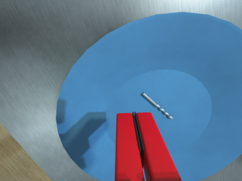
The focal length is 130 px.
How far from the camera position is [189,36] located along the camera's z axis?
114mm

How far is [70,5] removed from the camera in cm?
11.6

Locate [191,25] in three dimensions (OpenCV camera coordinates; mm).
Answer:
(59, -54, 107)

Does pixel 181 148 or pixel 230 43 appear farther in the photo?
pixel 181 148

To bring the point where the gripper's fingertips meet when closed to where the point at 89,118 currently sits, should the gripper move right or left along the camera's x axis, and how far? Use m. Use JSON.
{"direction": "left", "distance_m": 0.048}

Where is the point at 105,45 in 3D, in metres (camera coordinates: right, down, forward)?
(-0.014, -0.039, 0.110)

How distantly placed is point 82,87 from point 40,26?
7.0 centimetres

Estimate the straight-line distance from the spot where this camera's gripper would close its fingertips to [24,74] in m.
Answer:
0.130

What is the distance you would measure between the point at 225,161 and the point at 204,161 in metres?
0.026

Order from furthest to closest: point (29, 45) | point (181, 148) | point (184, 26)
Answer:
point (181, 148)
point (29, 45)
point (184, 26)

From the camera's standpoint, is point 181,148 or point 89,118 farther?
point 181,148

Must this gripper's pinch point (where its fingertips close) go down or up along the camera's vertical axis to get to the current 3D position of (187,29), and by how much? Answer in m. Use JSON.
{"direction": "up", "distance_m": 0.075}

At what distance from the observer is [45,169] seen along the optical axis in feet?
0.678

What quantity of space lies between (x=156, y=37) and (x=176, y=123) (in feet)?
0.379

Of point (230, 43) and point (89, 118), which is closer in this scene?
point (230, 43)

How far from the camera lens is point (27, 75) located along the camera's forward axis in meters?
0.142

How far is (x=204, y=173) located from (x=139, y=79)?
6.97 inches

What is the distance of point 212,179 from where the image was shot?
9.11 inches

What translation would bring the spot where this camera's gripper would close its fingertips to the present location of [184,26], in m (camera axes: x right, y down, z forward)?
(0.043, -0.076, 0.010)

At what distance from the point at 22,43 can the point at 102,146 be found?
0.152 meters

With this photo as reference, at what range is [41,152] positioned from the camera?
0.191m

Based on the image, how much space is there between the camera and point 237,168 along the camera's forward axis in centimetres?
22.0

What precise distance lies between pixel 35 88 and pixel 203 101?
20.0 centimetres

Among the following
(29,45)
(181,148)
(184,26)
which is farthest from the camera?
(181,148)

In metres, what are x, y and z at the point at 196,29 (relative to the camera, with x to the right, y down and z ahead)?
(0.064, -0.052, 0.109)

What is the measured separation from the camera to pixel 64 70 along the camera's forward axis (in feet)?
0.460

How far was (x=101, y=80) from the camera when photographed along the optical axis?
13.4cm
